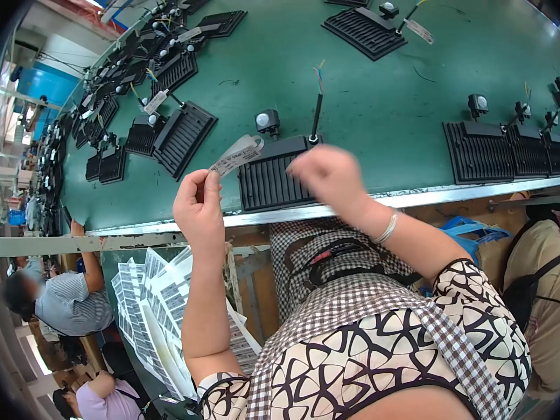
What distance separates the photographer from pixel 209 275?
260 millimetres

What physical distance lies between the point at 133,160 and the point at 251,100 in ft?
1.470

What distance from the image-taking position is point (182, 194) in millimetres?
246

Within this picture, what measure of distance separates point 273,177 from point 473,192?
403mm

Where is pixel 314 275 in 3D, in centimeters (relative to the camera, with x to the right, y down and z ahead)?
(7.0, 13.3, 41.8)

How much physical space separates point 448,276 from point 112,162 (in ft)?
3.090

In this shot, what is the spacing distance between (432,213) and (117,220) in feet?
4.714

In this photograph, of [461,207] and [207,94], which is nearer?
[207,94]

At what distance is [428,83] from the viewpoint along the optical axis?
12.74 inches

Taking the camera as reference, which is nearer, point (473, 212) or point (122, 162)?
point (122, 162)

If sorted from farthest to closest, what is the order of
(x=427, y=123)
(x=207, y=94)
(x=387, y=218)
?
(x=207, y=94)
(x=427, y=123)
(x=387, y=218)

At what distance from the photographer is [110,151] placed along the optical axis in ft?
1.899

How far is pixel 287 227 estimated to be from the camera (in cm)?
66.6

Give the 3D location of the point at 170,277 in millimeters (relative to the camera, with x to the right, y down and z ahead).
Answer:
(-256, 156, 435)

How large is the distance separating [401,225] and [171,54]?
838 millimetres

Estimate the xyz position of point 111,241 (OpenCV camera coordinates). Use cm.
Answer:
(-34.3, 6.4, 33.3)

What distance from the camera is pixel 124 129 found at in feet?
2.039

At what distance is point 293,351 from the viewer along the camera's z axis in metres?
0.200

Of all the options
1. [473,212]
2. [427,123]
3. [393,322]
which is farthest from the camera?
[473,212]

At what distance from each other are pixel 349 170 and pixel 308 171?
55 millimetres

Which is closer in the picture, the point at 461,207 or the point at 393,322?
the point at 393,322

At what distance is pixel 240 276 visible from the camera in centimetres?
52.5

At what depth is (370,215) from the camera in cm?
28.1
